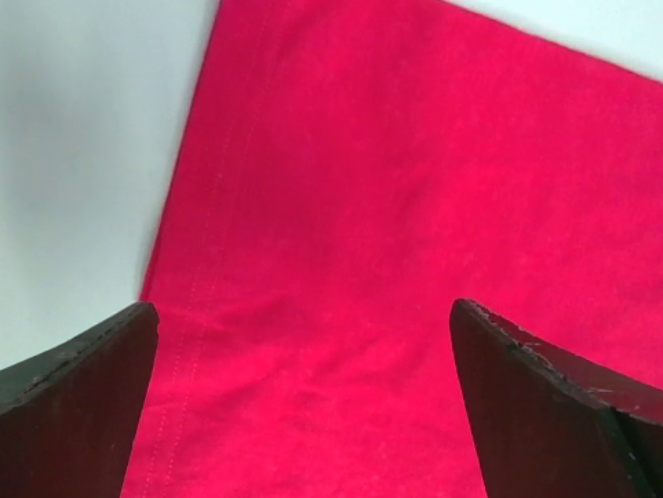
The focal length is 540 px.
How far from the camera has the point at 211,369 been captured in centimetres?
19.7

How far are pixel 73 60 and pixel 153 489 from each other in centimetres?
15.7

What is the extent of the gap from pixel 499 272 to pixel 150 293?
134mm

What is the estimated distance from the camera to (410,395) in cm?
21.7

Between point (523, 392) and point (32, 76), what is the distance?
173 millimetres

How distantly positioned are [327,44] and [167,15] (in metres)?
0.055

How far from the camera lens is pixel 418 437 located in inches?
8.69

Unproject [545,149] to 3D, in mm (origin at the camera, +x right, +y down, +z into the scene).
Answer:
(82, -38, 211)

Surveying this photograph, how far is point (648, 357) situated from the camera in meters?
0.239

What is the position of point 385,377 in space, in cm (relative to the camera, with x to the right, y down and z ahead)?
(2.1, 5.1, 21.4)

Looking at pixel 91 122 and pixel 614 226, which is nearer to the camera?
pixel 91 122

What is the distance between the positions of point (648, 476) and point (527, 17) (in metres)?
0.184

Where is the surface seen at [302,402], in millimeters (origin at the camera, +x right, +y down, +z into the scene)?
(-11, 59, 207)

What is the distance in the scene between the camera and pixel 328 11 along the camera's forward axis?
182 millimetres

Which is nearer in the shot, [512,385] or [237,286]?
[512,385]

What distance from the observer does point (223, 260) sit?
0.624 feet

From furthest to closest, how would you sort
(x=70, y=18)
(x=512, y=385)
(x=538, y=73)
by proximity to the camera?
(x=538, y=73) → (x=70, y=18) → (x=512, y=385)

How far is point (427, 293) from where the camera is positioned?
0.692ft

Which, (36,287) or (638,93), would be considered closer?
(36,287)

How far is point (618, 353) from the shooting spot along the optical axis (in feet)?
0.773

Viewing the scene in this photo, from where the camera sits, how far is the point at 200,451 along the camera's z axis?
0.202m

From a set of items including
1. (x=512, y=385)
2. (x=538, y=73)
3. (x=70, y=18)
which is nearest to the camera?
(x=512, y=385)

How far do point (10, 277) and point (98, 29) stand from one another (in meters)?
0.089
